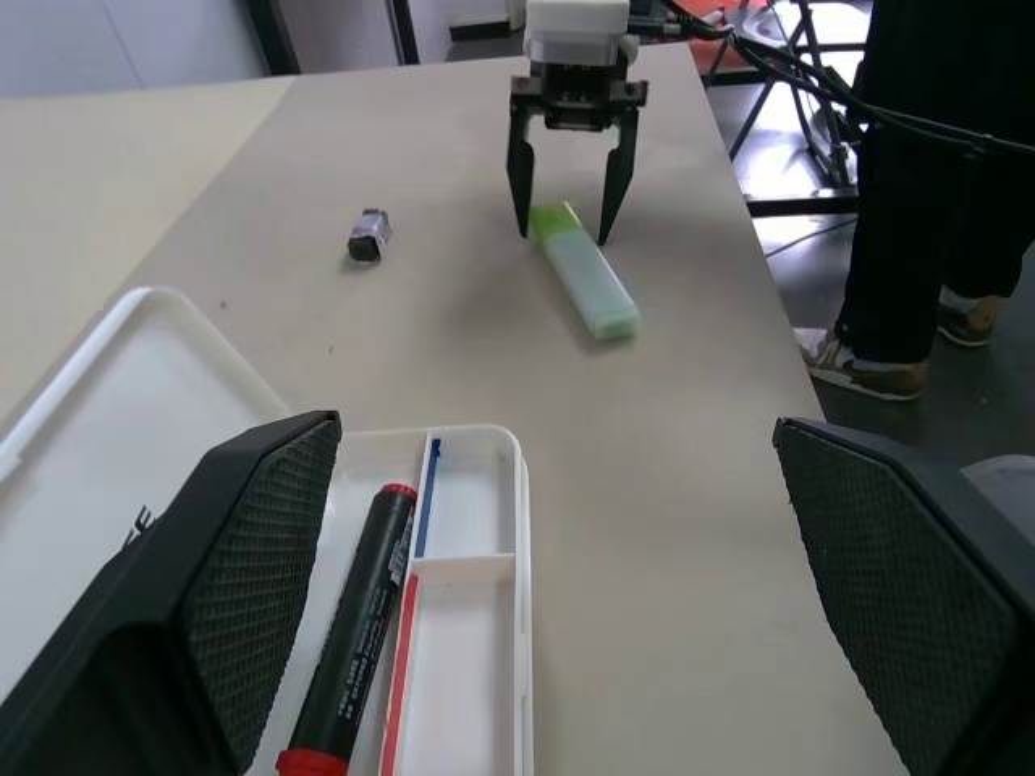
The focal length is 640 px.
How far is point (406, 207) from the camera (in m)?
0.42
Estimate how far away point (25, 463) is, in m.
0.16
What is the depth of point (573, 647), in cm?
20.4
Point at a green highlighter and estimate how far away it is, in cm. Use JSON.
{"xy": [602, 299], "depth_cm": 31.5}
